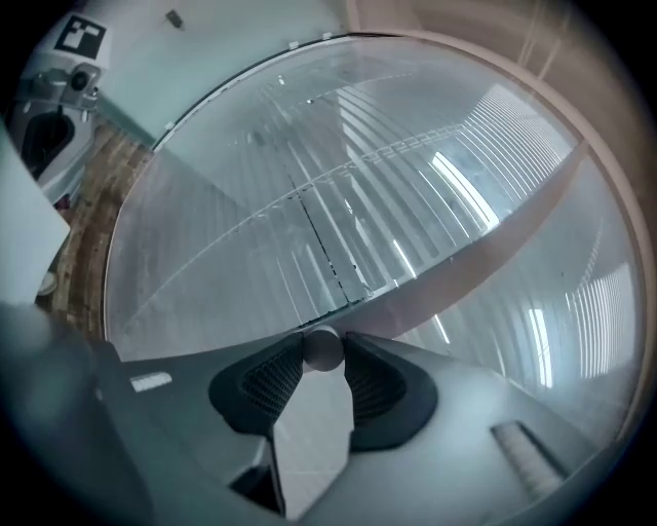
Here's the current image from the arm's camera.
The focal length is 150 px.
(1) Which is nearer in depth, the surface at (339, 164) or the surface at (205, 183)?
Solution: surface at (339, 164)
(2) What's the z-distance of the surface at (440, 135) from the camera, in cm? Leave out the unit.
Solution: 16.8
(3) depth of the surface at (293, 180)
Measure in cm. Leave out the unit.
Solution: 20.3
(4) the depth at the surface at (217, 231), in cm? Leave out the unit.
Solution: 21.9
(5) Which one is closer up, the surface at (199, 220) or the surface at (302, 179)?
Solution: surface at (302, 179)
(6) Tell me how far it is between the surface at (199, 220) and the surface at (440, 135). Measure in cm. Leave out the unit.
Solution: 44.1
